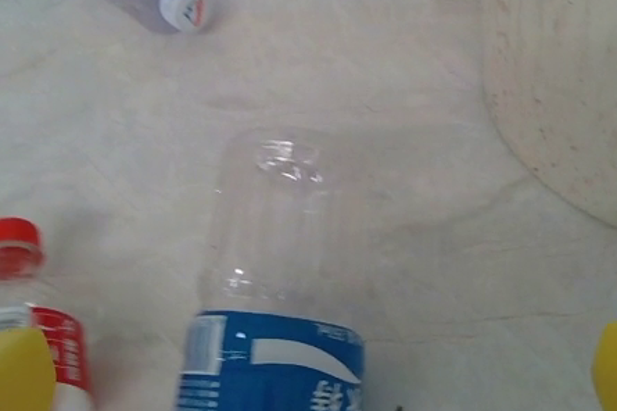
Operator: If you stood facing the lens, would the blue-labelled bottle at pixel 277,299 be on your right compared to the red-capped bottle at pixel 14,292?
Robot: no
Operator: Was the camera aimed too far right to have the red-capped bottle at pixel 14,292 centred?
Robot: yes
